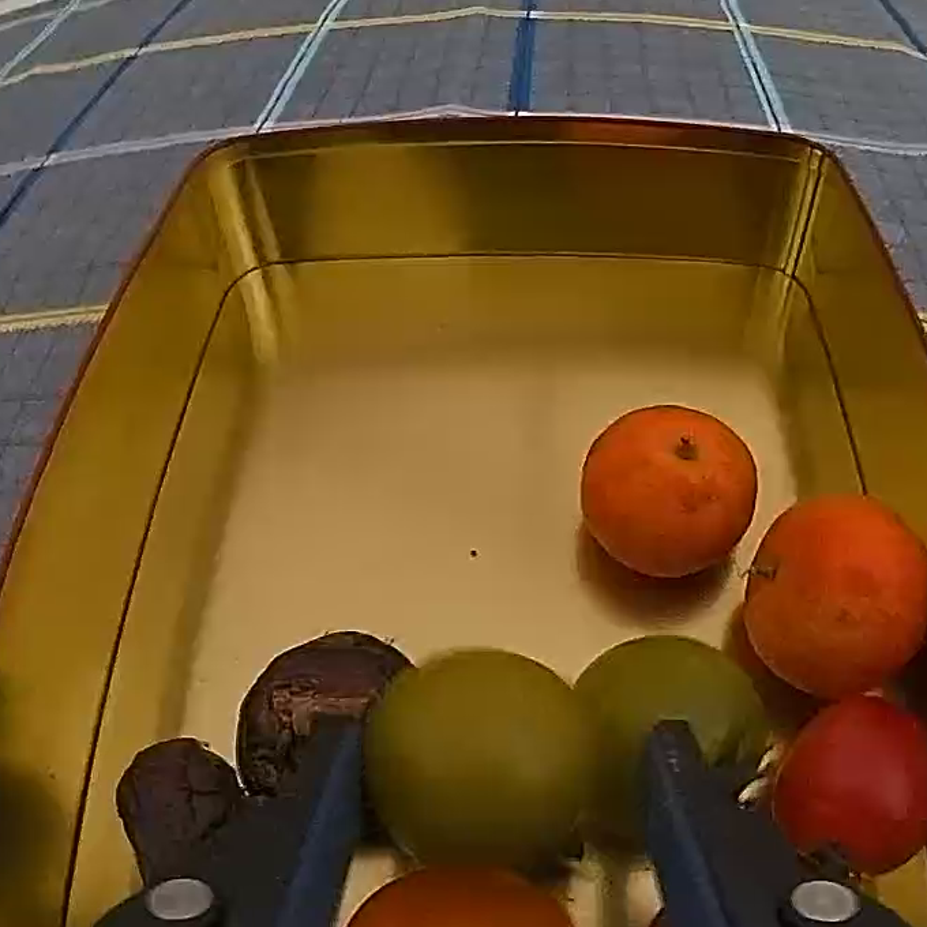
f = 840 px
Would denying that the round orange fruit seen at (670, 481) is to the right of the round olive-green fruit seen at (480, 753) be a mistake?
yes

If a scanner moves across this frame left to right, which of the round olive-green fruit seen at (480, 753) or the round orange fruit seen at (670, 481) gets scanned earlier?
the round olive-green fruit

